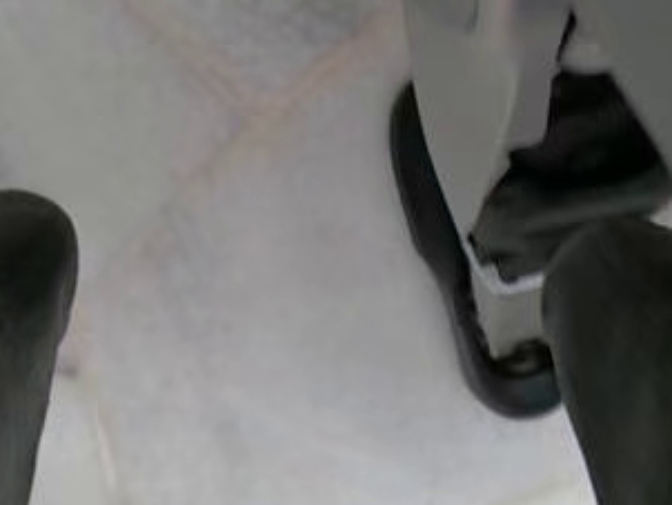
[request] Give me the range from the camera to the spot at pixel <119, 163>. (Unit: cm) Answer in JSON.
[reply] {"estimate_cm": 50.8}
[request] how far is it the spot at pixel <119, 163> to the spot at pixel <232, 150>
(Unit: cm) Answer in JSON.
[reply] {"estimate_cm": 6.5}
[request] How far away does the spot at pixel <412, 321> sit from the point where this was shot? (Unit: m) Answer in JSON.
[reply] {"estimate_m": 0.524}
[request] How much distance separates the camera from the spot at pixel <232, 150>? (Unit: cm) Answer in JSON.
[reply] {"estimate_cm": 50.7}
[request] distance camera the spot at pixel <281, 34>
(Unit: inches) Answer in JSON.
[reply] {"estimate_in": 19.5}
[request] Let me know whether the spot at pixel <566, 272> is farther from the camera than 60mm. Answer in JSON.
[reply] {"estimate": true}
